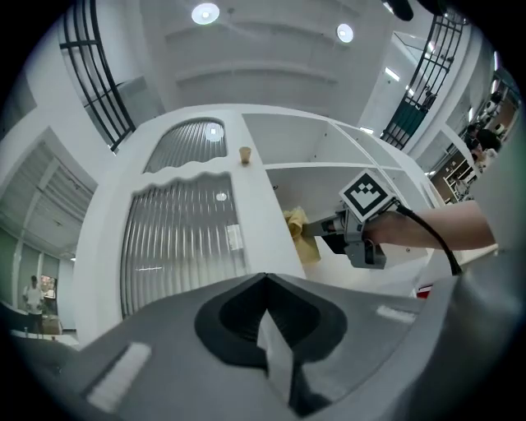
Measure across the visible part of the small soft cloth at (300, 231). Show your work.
Actual size ≈ 13.5 cm
Edge pixels: (293, 210), (312, 262)
Size in pixels = √((312 − 293)² + (262 − 210)²) = 55 px
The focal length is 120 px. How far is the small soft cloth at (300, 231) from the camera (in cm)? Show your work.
Distance = focal length × actual size ÷ size in pixels = 120 × 13.5 ÷ 55 = 29.5 cm
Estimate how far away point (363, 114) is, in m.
2.807
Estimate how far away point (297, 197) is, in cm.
34.1
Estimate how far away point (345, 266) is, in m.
0.385
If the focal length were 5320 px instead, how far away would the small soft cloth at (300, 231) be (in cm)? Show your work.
Distance = focal length × actual size ÷ size in pixels = 5320 × 13.5 ÷ 55 = 1305.8 cm
